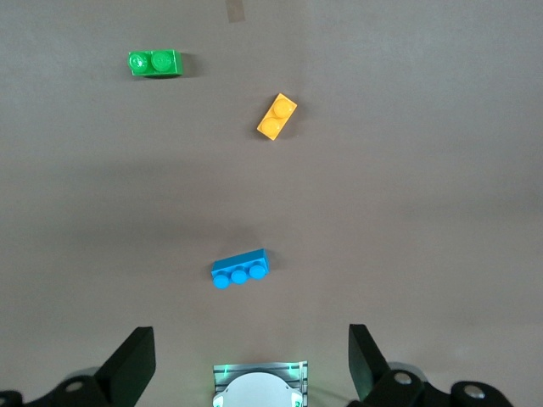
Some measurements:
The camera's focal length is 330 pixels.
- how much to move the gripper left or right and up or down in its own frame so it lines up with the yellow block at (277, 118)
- right: 1.4 centimeters, up: 16.4 centimeters
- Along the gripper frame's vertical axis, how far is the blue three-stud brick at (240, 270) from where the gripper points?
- down: 7.6 centimeters
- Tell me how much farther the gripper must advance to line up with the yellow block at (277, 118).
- 33.2 centimeters
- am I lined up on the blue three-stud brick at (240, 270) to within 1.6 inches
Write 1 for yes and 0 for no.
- 0
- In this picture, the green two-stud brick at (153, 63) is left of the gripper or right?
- left
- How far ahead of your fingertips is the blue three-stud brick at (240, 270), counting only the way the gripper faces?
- 38.0 centimeters
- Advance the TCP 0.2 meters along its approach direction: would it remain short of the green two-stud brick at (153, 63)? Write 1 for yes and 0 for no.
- 1
